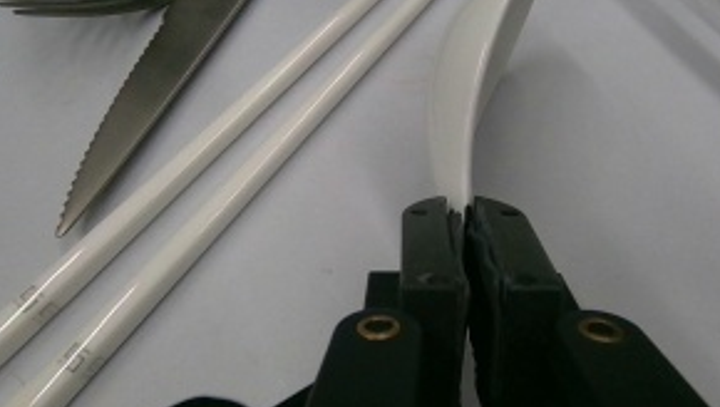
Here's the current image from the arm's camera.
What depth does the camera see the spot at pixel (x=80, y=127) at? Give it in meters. approx. 0.155 meters
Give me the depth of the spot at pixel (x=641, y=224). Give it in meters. approx. 0.125 meters
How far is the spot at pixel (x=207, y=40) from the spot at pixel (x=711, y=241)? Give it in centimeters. approx. 14.5 centimeters
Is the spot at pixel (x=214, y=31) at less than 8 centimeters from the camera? no
